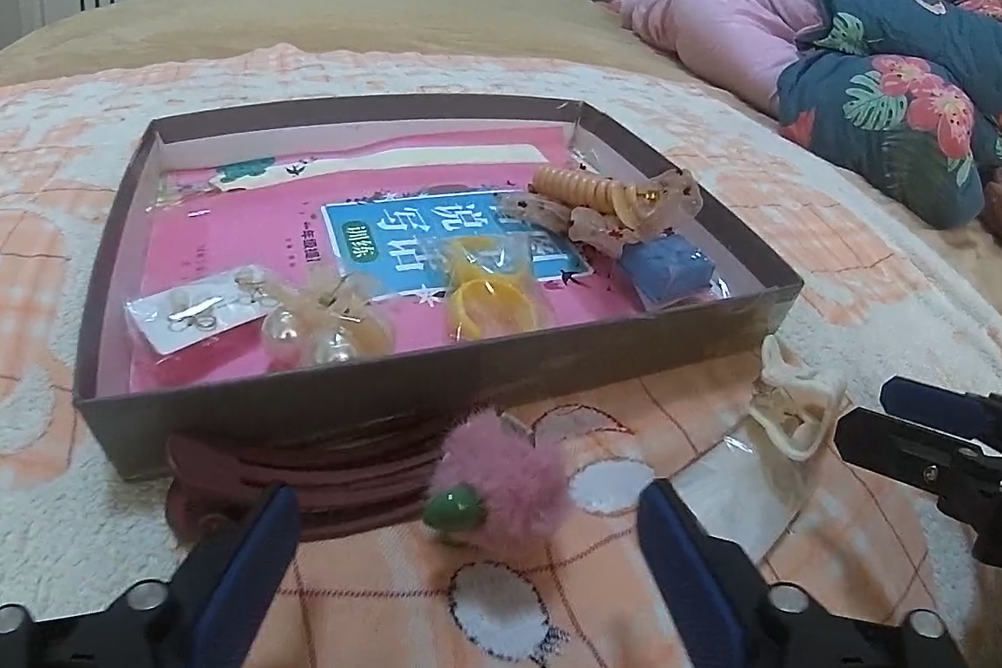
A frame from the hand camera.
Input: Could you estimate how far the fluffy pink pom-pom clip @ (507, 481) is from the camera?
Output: 4.9 inches
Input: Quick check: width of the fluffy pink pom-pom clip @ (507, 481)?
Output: 1.4 inches
